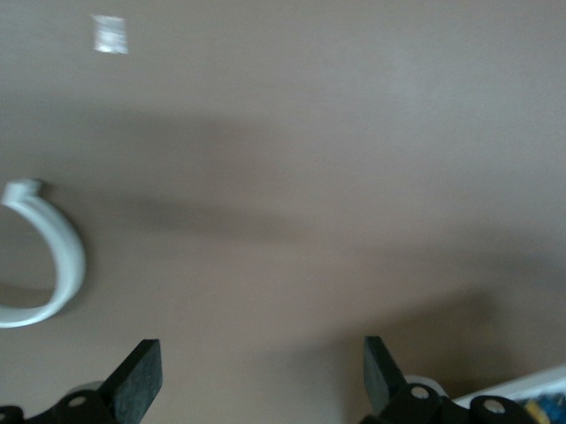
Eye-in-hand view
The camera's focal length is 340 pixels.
<question>How far from the camera would you say the spot at (x=306, y=267) is (inches)? Round it.</question>
<answer>15</answer>
<question>Looking at this photo, is the spot at (x=488, y=389) or the spot at (x=149, y=21) farther from where the picture was taken?</question>
<answer>spot at (x=488, y=389)</answer>
<question>Estimate how far from the lens the spot at (x=232, y=309) is. In inches, please. Round it.</question>
<answer>16</answer>
<question>how far away is the spot at (x=186, y=239) from the camera in this shot
In inches, please. Round it.</question>
<answer>15</answer>
<question>What's the depth of the spot at (x=438, y=297) in this frame (inches)? Round it.</question>
<answer>16</answer>
<question>What's the depth to the spot at (x=1, y=163) (inches)? Round it.</question>
<answer>13</answer>
